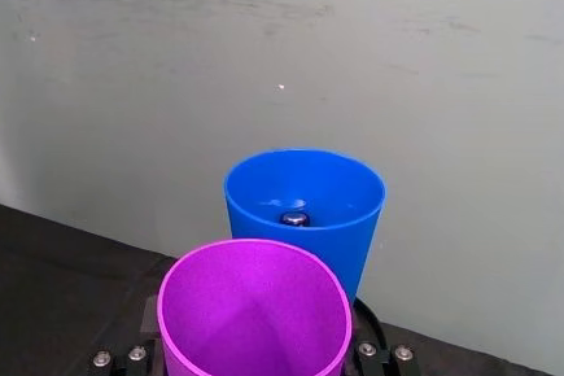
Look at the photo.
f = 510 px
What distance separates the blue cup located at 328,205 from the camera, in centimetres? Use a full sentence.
The camera sees the blue cup located at 328,205 at a depth of 22.8 cm.
